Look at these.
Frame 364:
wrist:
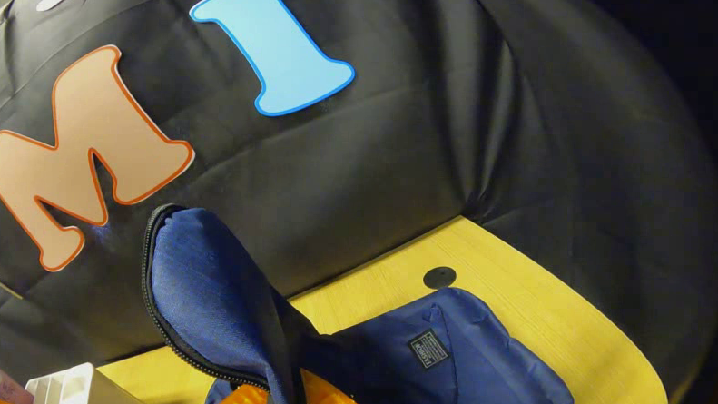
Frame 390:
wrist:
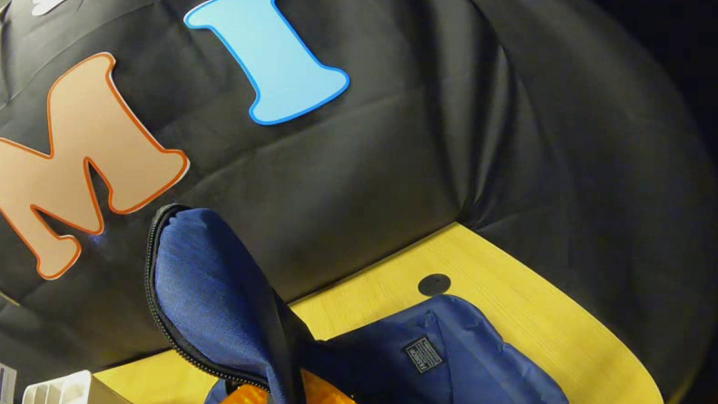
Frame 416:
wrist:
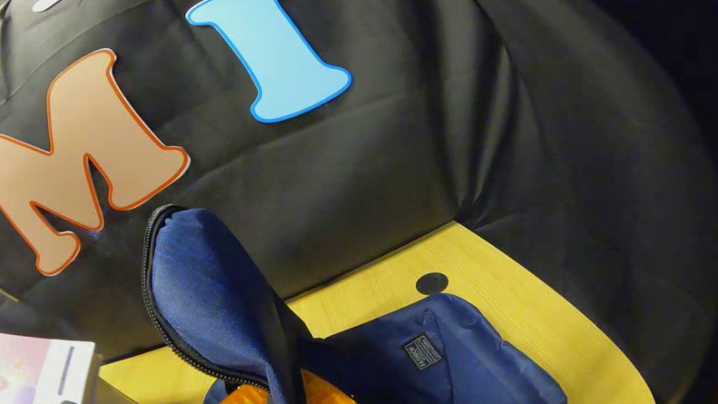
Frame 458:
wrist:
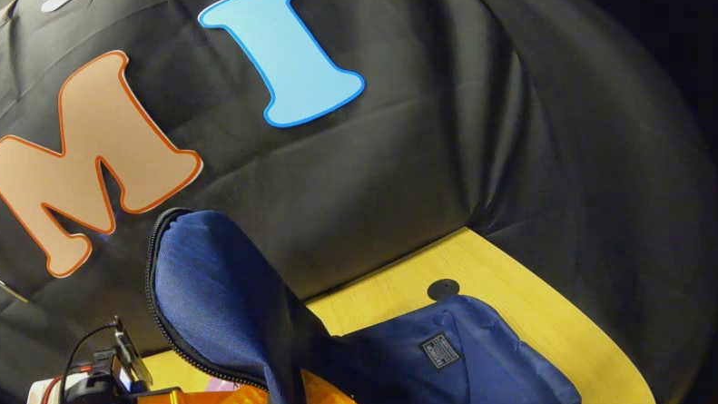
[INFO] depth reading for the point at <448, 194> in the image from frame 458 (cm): 52.2
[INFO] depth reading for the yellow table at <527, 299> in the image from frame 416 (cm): 32.7
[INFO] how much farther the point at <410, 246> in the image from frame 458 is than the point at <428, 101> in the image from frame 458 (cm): 9.3
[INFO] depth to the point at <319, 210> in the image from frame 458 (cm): 44.7
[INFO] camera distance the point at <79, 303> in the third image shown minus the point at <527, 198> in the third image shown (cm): -25.5
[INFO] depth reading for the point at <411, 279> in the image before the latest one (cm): 46.0
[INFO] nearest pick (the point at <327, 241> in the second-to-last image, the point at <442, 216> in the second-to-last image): point at <327, 241> in the second-to-last image
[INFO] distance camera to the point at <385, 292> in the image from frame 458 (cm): 47.4
